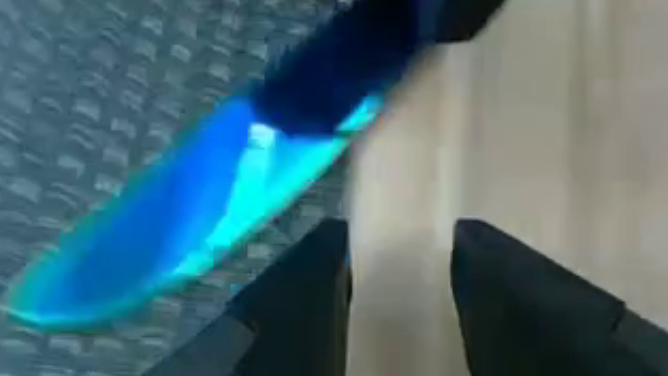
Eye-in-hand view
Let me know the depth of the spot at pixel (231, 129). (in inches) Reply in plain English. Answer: Around 4.7 inches.
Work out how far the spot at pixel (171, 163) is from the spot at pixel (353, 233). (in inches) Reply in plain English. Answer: The distance is about 1.3 inches.
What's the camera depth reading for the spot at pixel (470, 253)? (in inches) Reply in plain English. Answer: About 3.8 inches.
